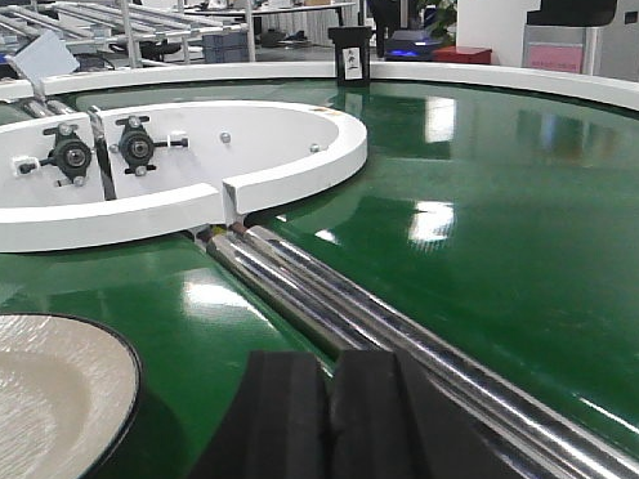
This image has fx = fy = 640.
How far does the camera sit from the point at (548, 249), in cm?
I'd say 58.6 cm.
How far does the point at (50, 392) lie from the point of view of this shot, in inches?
14.3 in.
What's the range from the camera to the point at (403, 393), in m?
Roughly 0.101 m from the viewpoint.
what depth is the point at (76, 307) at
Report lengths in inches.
I'd estimate 20.4 in.
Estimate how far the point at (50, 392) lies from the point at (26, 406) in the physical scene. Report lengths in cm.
My estimate is 1.4 cm.
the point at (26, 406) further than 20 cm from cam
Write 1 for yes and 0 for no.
1
